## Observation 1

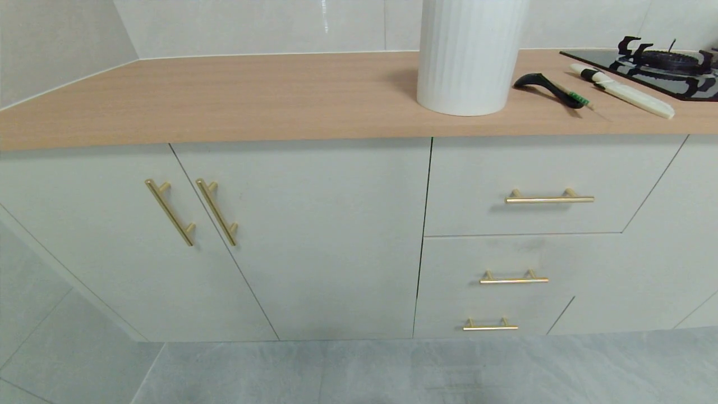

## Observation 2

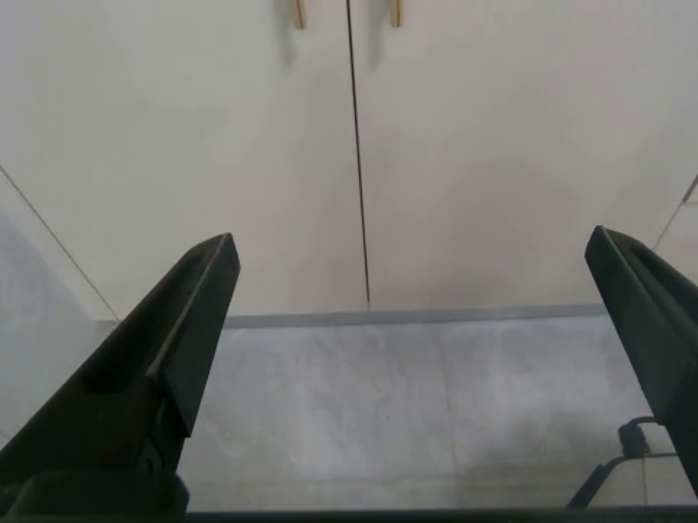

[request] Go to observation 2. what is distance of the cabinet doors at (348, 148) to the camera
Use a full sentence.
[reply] The distance between the lens and the cabinet doors at (348, 148) is 50.5 centimeters.
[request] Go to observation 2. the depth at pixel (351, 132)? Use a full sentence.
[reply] The camera is separated from pixel (351, 132) by 49.0 centimeters.
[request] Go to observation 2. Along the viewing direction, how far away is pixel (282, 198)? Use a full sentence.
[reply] The camera is separated from pixel (282, 198) by 55.6 centimeters.
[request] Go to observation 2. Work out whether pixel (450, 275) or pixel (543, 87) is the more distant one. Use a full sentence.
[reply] When pixel (450, 275) and pixel (543, 87) are compared by camera distance, the farther is pixel (450, 275).
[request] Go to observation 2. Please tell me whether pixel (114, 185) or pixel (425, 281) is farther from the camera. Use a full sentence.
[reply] Between pixel (114, 185) and pixel (425, 281), the object deeper in the scene is pixel (425, 281).
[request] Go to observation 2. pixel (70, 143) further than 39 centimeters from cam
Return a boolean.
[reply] true
